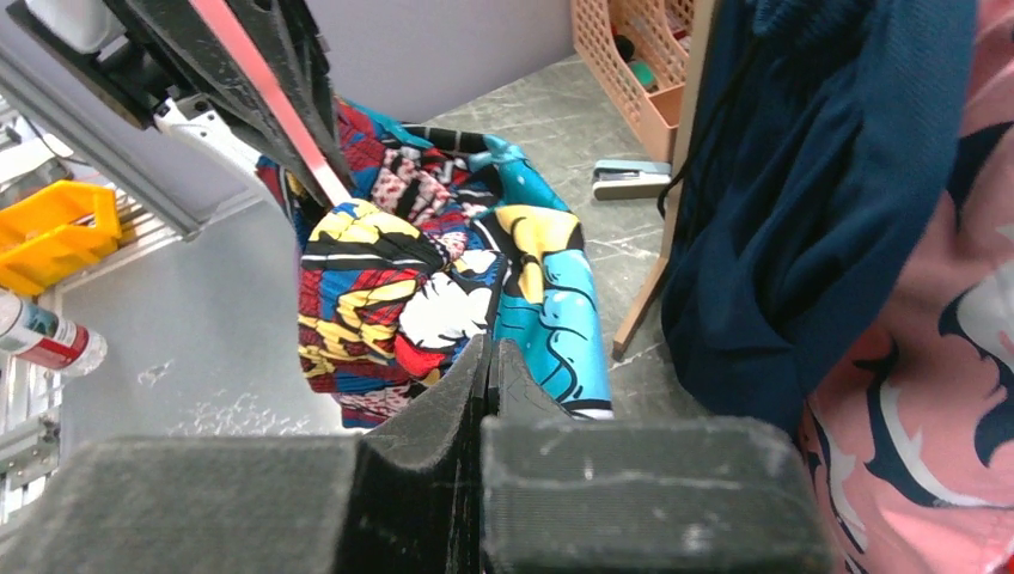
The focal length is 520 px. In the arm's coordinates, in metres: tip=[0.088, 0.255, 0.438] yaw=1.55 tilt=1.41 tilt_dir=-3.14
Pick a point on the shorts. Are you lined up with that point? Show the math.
Shorts: pixel (407, 274)
Where the gripper would land if lowered straight down: (574, 523)
Offset right in the picture ≈ -0.030 m
Offset up in the picture ≈ 0.028 m
Picture right, in the arm's axes = (cos(yaw), sin(yaw)) = (cos(1.55), sin(1.55)) = (0.021, 1.000)
Picture up, in the arm's axes = (-sin(yaw), cos(yaw)) = (-1.000, 0.021)
Move = offset right * picture right + offset up * picture up = -0.030 * (0.021, 1.000) + 0.028 * (-1.000, 0.021) = (-0.029, -0.029) m
New position = tip + move = (0.088, 0.255) + (-0.029, -0.029) = (0.059, 0.226) m
Length of the move = sqrt((-0.029)^2 + (-0.029)^2) = 0.041 m
Lined up (within 0.02 m)? 0.041 >= 0.02, so no
